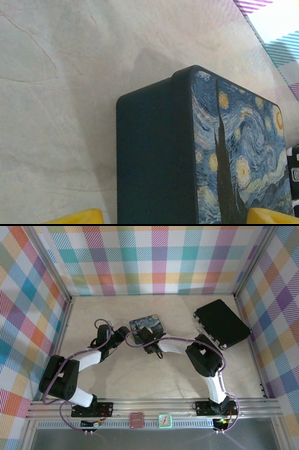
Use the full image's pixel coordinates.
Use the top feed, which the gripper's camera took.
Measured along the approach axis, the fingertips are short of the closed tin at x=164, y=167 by 56 millimeters.
